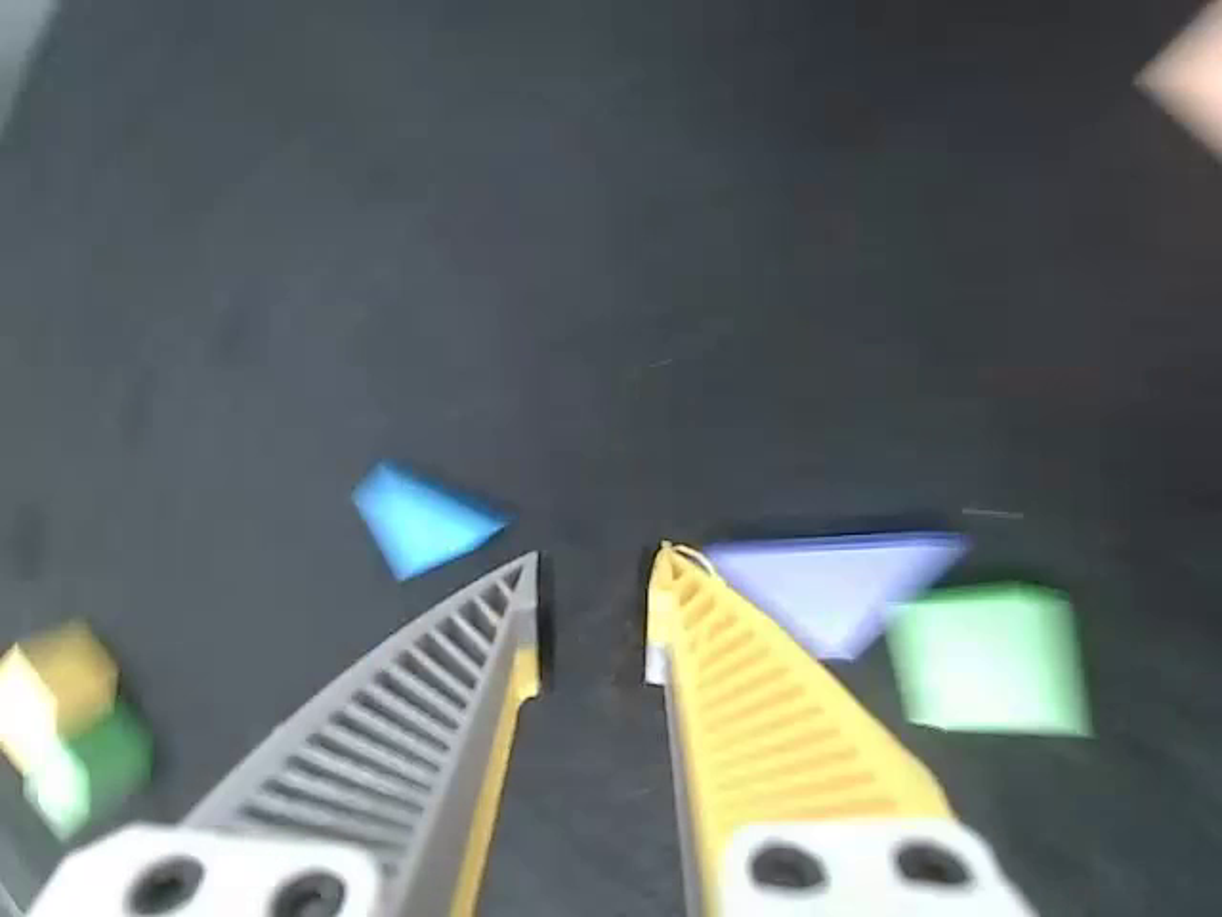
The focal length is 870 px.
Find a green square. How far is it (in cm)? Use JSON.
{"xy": [991, 660], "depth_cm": 21.7}
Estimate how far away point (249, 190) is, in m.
0.28
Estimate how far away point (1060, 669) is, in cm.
21.6
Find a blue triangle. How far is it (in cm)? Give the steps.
Location: (424, 522)
Endpoints: (404, 469), (456, 558)
Size in the image = √((456 - 404)² + (558 - 469)²) = 103 px
Actual size ≈ 3.3 cm
Depth = focal length · actual size / size in the image = 870 · 3.3 / 103 = 27.9 cm
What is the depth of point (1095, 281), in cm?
19.9
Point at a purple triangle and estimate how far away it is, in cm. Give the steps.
Location: (831, 575)
Endpoints: (834, 537), (841, 659)
Size in the image = √((841 - 834)² + (659 - 537)²) = 122 px
Actual size ≈ 3.5 cm
Depth = focal length · actual size / size in the image = 870 · 3.5 / 122 = 25.0 cm
